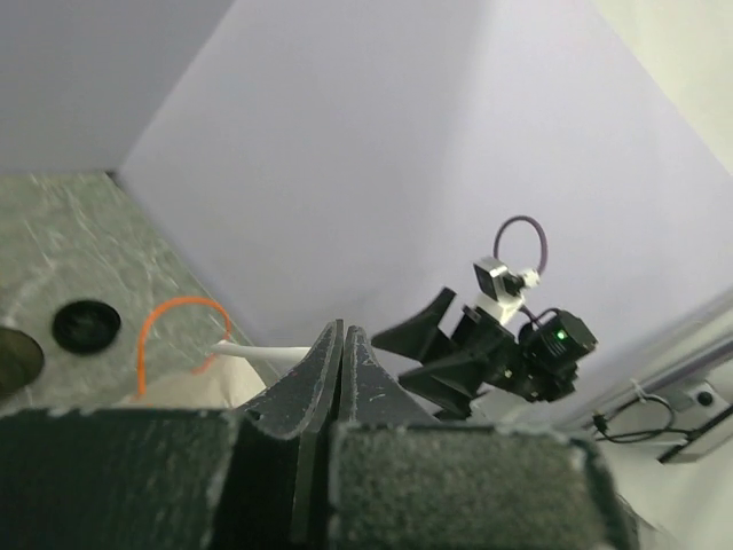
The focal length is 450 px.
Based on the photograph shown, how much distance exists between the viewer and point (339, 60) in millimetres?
815

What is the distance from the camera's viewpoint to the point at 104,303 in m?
0.71

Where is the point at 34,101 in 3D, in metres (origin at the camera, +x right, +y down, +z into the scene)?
(-0.531, -0.284, 0.713)

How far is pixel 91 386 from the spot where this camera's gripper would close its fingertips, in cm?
66.0

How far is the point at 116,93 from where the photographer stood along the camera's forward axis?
819 mm

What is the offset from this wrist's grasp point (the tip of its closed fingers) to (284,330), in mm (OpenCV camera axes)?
(-174, 100, 853)

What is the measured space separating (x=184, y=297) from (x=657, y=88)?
927 millimetres

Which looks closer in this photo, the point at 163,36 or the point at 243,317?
the point at 163,36

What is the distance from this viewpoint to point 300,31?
2.689 ft

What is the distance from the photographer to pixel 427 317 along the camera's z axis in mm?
555

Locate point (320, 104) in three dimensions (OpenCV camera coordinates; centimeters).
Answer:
(-8.5, -32.7, 84.6)

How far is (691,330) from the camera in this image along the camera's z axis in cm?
79.0

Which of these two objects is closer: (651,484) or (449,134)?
(449,134)

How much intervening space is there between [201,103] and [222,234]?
271 millimetres

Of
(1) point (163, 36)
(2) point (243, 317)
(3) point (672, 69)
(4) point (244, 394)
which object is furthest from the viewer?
(2) point (243, 317)

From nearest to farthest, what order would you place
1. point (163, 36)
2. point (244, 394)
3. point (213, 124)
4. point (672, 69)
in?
point (244, 394)
point (672, 69)
point (163, 36)
point (213, 124)

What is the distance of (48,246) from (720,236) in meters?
1.13

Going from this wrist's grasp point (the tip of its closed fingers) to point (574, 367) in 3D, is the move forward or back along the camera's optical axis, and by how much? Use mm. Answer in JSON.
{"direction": "forward", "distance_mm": 405}

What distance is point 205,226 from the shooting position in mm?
986

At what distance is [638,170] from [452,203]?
311 millimetres

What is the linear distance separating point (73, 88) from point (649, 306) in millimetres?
1068

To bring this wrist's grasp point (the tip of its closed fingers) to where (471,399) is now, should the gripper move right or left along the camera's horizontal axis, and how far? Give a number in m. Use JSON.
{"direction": "right", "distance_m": 0.116}

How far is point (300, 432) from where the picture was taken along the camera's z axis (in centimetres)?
6.3

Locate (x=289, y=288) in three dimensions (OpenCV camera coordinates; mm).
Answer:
(-164, 22, 970)

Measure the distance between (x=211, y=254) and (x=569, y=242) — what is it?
0.74 meters

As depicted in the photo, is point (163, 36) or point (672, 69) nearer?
point (672, 69)

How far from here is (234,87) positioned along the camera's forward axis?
882 mm
